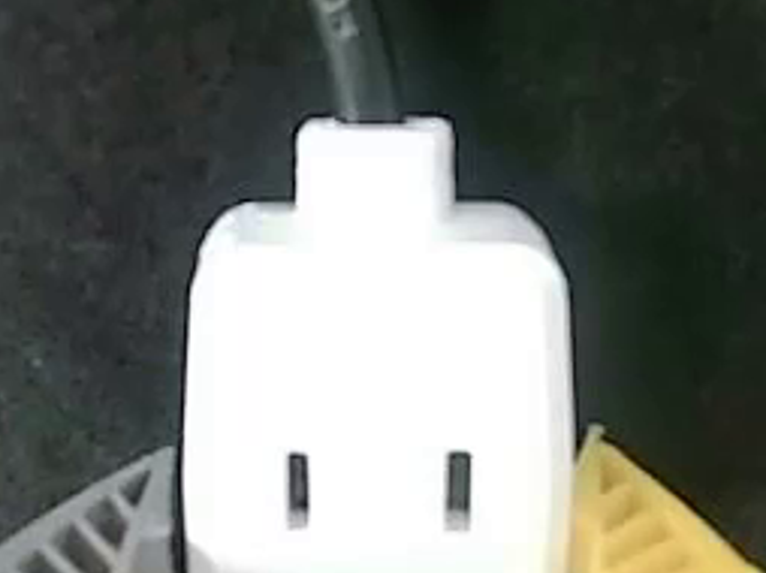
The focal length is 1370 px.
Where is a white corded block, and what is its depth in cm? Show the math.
Location: (381, 324)
Opposite edges: (182, 474), (568, 474)
Size in pixels = 568 - 182 = 386 px
Real size ≈ 2.9 cm
Distance from the camera = focal length * real size / size in pixels = 1370 * 2.9 / 386 = 10.3 cm
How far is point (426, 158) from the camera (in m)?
0.101
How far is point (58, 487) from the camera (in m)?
0.132
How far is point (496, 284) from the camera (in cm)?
9.9
